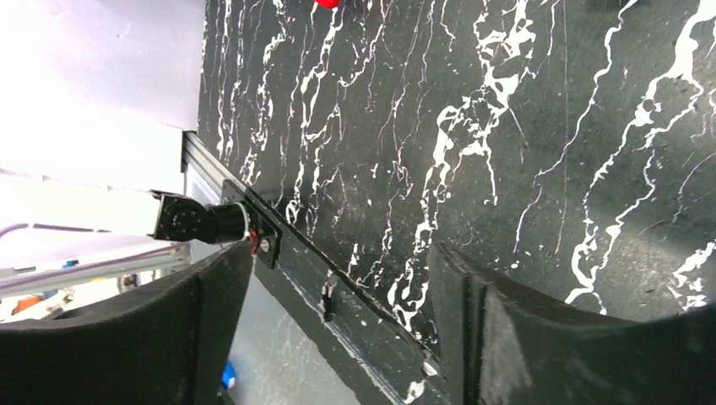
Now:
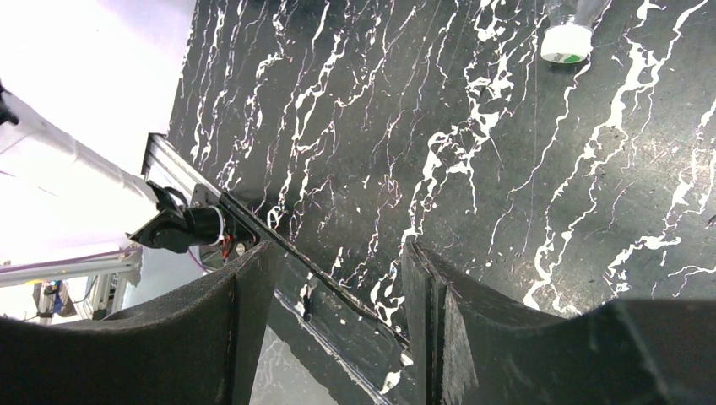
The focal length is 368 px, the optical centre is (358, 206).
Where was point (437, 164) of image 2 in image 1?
[449, 145]
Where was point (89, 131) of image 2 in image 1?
[127, 135]
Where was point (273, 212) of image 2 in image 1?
[290, 206]
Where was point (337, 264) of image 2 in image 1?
[353, 262]
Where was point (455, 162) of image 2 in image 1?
[469, 142]
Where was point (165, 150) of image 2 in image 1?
[197, 147]
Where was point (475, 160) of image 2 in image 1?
[493, 138]
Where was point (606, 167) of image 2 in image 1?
[669, 136]
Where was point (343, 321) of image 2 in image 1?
[364, 322]
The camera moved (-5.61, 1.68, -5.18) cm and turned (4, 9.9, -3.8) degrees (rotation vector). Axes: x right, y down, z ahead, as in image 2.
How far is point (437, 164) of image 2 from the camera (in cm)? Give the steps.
In image 1: (449, 145)
Lens distortion: small
Corrected for the turn = (449, 145) rotated by (-4, -9.9, 3.8) degrees = (386, 176)
Disparity in x = 386 - 437 = -51 px
Pixels from centre = 386 - 358 = 28 px
Depth = (focal length * move right - pixels from centre * move ahead) / disparity = (368 * (-5.61) - 28 * (-5.18)) / (-51) = (-2064.48 - (-145.04)) / (-51) = -1919.44 / (-51) = 37.6 cm
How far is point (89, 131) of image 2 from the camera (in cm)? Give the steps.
In image 1: (127, 135)
Lens distortion: small
Corrected for the turn = (127, 135) rotated by (-4, -9.9, 3.8) degrees = (36, 134)
Disparity in x = 36 - 89 = -53 px
Pixels from centre = 36 - 358 = -322 px
Depth = (focal length * move right - pixels from centre * move ahead) / disparity = (368 * (-5.61) - (-322) * (-5.18)) / (-53) = (-2064.48 - 1667.96) / (-53) = -3732.44 / (-53) = 70.4 cm
